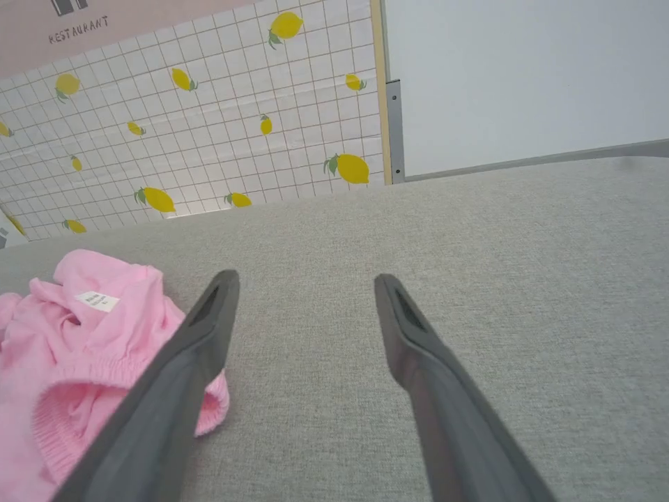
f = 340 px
Any idea how far the spot at pixel 437,56 is from the spot at pixel 39,197, in cm? -> 125.9
What depth would a depth sensor at the camera report for the spot at pixel 306,226, in cm? -> 36.7
How much further from the camera does the spot at pixel 39,197 appear to be than the spot at pixel 231,401, in cm? -> 77.8
